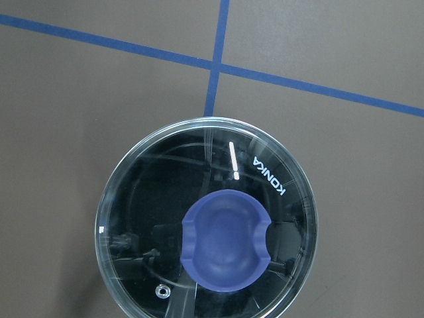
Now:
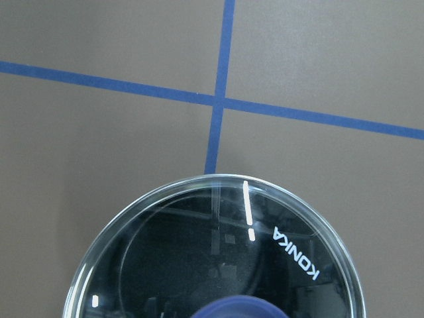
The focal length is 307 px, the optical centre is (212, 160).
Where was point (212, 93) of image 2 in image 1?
[211, 59]
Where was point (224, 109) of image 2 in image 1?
[220, 73]
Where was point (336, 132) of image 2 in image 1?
[312, 98]
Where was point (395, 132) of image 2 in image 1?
[360, 100]
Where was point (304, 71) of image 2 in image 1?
[288, 44]
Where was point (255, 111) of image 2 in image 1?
[246, 76]
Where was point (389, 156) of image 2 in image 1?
[355, 120]
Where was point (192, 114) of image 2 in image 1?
[192, 76]
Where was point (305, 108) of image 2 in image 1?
[287, 76]
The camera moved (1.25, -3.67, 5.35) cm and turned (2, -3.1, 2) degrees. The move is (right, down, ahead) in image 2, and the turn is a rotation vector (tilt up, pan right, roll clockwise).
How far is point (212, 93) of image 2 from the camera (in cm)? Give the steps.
Same point in image 1: (211, 59)
Lens distortion: small
Without the rotation = (211, 59) rotated by (-2, 3.1, -2) degrees = (224, 70)
Shift in y = 70 - 93 = -23 px
Pixels from centre = 70 - 160 = -90 px
Depth = (focal length · move down - pixels from centre · move ahead) / shift = (307 · (-3.67) - (-90) · 5.35) / (-23) = (-1126.69 - (-481.5)) / (-23) = -645.19 / (-23) = 28.1 cm
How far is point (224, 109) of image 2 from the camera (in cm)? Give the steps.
Same point in image 1: (220, 73)
Lens distortion: small
Without the rotation = (220, 73) rotated by (-2, 3.1, -2) degrees = (234, 84)
Shift in y = 84 - 109 = -25 px
Pixels from centre = 84 - 160 = -76 px
Depth = (focal length · move down - pixels from centre · move ahead) / shift = (307 · (-3.67) - (-76) · 5.35) / (-25) = (-1126.69 - (-406.6)) / (-25) = -720.09 / (-25) = 28.8 cm
